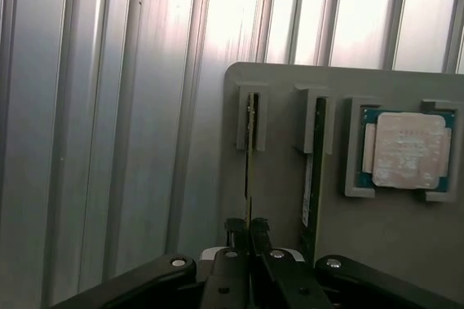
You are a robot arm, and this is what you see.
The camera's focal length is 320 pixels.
(1) the square silver processor located at (408, 159), width
Report lengths in cm. A rough figure will do.
Solution: About 5 cm.
